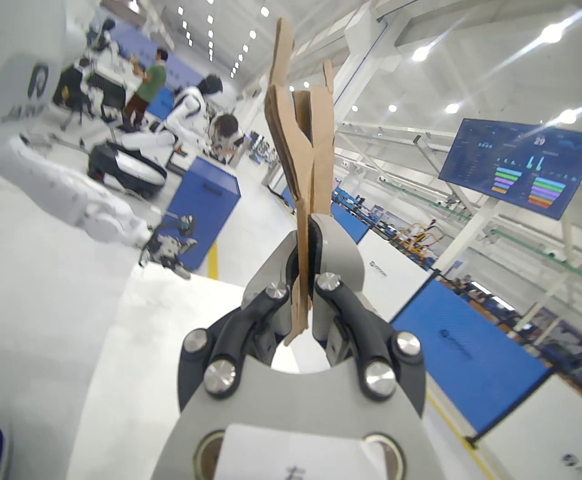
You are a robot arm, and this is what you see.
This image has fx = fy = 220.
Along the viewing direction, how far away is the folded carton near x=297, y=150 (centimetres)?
9.9 cm

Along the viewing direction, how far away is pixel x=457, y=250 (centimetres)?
351.3 cm

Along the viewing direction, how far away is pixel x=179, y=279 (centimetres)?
81.7 cm

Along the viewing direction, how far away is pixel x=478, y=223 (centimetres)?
342.5 cm

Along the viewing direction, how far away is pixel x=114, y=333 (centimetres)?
51.8 cm

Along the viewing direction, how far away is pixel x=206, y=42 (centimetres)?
628.7 cm

